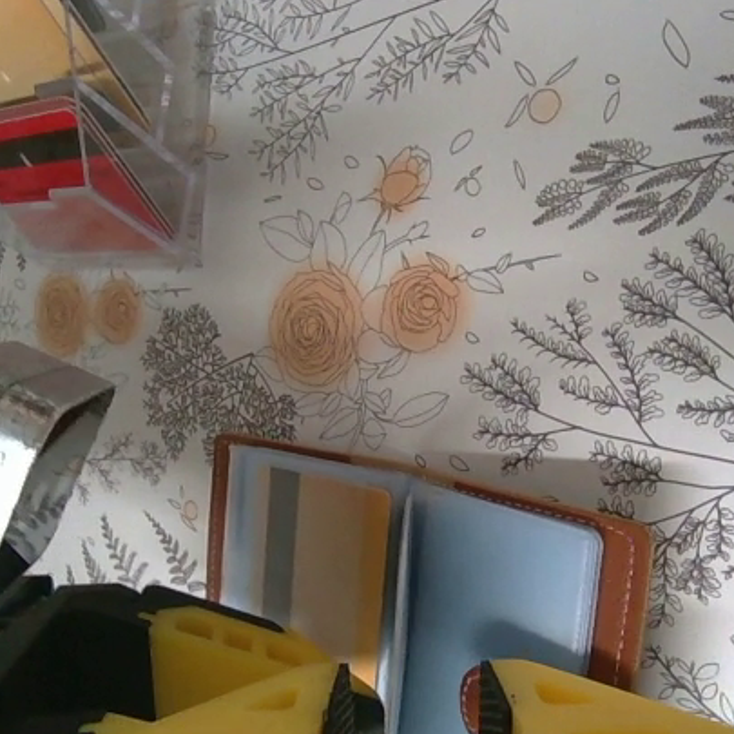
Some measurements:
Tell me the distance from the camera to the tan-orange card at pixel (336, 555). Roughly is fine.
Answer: About 22 centimetres from the camera.
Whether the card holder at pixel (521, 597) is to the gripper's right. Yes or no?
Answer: yes
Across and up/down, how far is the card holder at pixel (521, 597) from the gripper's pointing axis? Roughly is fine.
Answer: You'd move 3 centimetres right and 4 centimetres down.
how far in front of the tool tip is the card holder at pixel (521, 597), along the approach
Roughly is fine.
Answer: About 7 centimetres.
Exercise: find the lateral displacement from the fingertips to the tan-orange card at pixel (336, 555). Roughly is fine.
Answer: 2 centimetres left, approximately.
